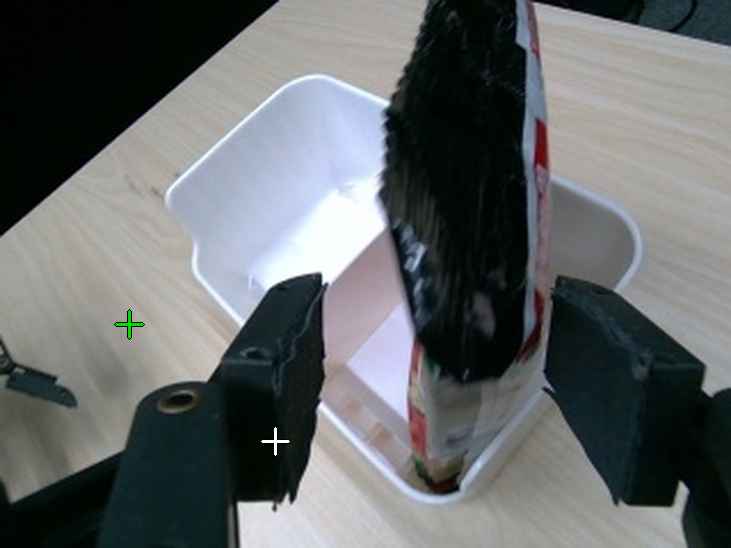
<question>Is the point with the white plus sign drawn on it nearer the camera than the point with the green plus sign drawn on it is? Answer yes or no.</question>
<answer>yes</answer>
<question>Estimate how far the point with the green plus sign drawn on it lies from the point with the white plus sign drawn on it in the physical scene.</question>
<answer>Just about 35.2 centimeters.</answer>
